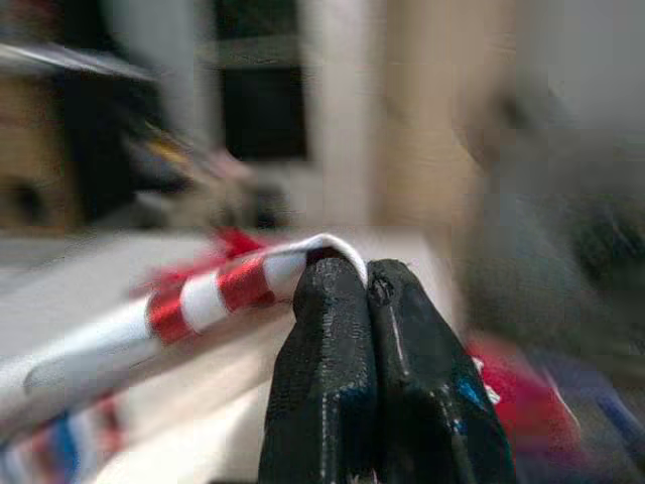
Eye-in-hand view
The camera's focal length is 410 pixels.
Input: Along the viewing direction, how far away is pixel [330, 344]?
Output: About 6 cm.
Input: Along the viewing direction, how far away is pixel [351, 330]?
Output: About 7 cm.
Input: Along the viewing direction, how far away is pixel [102, 244]?
Output: About 82 cm.
Input: Along the viewing direction, how far away is pixel [88, 214]?
Output: About 88 cm.
Input: Along the viewing direction, how far away is pixel [407, 346]?
Output: About 6 cm.
Input: Along the viewing direction, how far away is pixel [326, 255]?
Output: About 10 cm.
Input: distance from camera to pixel [376, 304]?
Output: It's about 7 cm away.
